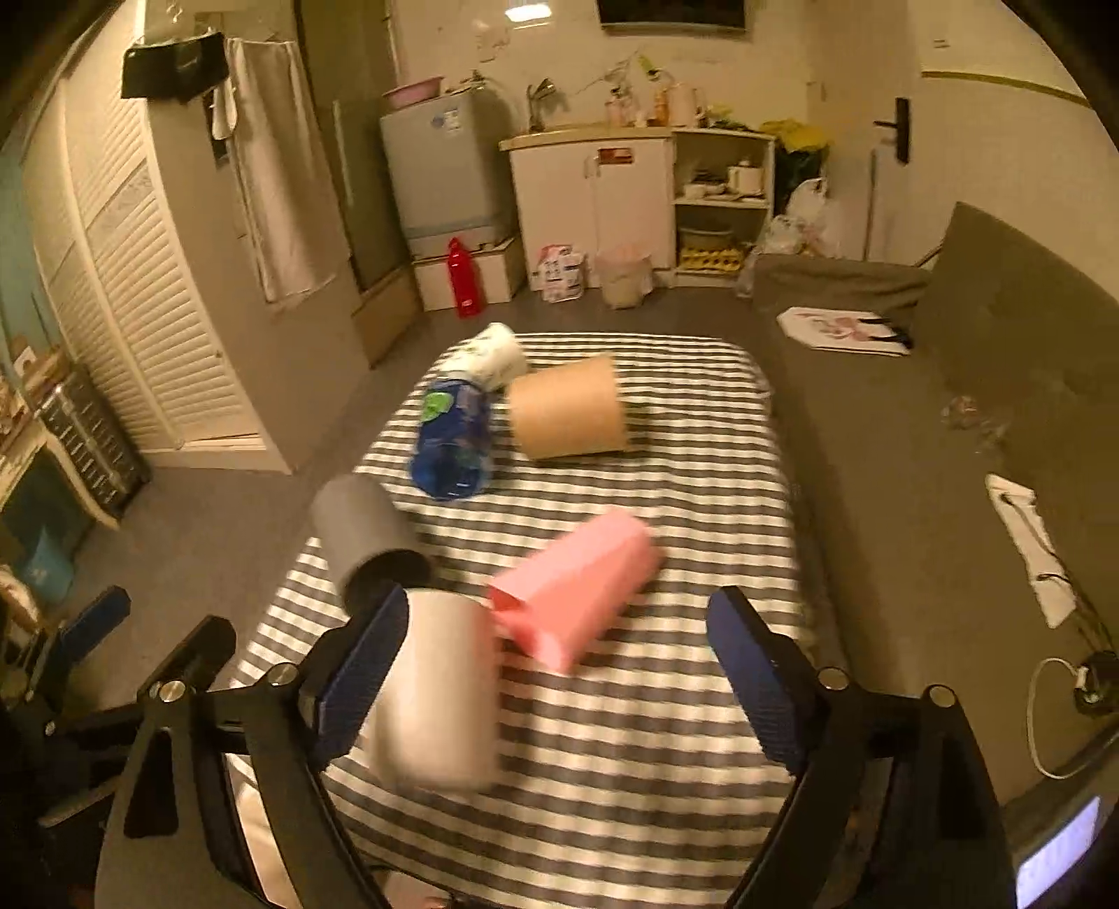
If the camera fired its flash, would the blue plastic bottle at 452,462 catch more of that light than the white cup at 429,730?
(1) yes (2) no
2

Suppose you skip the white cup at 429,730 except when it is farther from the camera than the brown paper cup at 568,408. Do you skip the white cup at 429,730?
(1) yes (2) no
1

